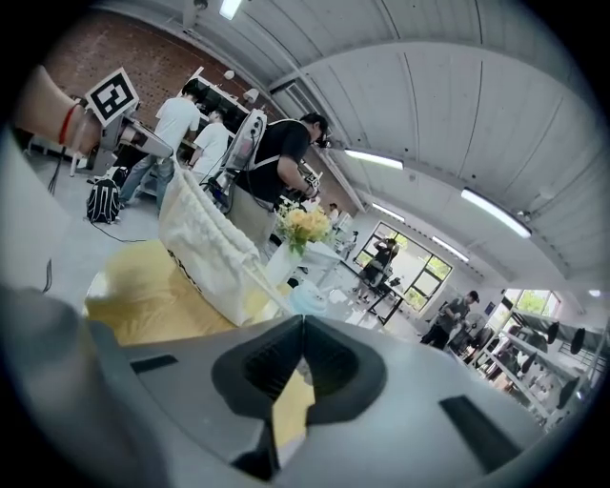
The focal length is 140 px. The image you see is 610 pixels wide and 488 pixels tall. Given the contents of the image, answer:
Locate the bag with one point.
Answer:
(209,252)

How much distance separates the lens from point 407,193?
127.81 inches

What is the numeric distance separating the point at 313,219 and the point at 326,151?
374.4 centimetres

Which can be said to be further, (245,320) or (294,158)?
(294,158)

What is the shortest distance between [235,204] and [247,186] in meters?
0.138

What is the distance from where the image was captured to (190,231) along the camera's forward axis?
22.5 centimetres

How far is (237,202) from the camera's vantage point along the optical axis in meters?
0.843

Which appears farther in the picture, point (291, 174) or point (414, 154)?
point (414, 154)

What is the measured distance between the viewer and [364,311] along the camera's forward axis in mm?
3001

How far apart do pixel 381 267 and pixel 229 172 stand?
3447mm

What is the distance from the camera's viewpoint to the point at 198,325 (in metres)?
0.217

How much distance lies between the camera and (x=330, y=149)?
3.225 m

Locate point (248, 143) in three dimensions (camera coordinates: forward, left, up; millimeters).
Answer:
(706, 346, 598)

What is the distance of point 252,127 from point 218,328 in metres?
0.976

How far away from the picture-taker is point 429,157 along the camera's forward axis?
1.714m

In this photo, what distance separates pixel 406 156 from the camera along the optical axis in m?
2.103

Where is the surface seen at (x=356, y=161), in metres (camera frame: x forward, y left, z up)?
(3.425, -1.333, 2.243)

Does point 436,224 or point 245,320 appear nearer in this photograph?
point 245,320
